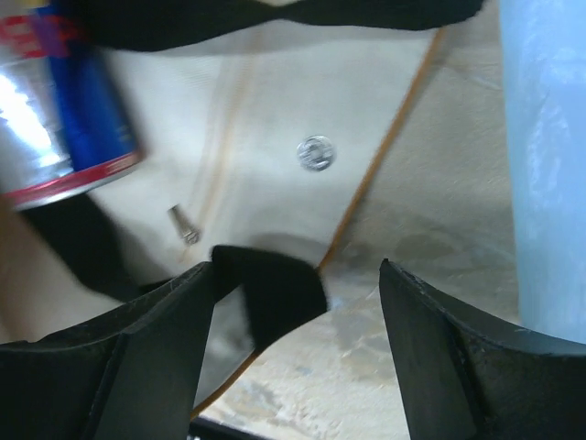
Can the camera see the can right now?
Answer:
Yep
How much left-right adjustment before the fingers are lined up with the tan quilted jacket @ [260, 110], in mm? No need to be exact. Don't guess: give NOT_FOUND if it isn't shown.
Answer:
NOT_FOUND
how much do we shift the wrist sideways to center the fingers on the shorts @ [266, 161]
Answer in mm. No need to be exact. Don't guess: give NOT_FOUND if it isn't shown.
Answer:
NOT_FOUND
